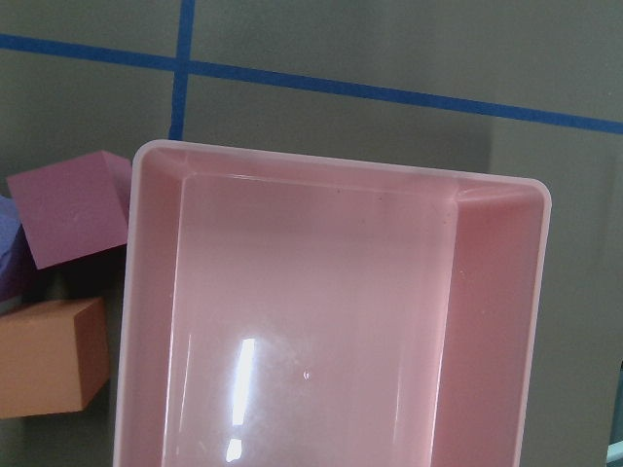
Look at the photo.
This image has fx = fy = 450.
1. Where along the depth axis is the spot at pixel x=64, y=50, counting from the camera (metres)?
About 0.328 m.
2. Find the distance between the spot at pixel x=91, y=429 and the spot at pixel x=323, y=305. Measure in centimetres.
~20.6 cm
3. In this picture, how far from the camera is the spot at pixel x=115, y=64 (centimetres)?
Around 33.3 cm.
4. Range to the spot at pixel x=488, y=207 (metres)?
Somewhere near 0.336 m.
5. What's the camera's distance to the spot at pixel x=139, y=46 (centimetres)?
33.5 cm.
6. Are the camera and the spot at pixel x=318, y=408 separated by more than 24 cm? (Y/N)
Y
